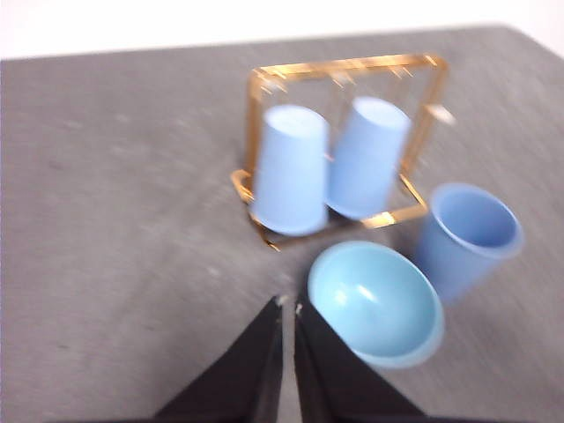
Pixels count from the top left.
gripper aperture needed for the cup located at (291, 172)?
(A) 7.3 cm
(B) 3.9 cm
(A) 7.3 cm
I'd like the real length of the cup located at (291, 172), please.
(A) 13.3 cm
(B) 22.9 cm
(A) 13.3 cm
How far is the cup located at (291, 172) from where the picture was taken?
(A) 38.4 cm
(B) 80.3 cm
(A) 38.4 cm
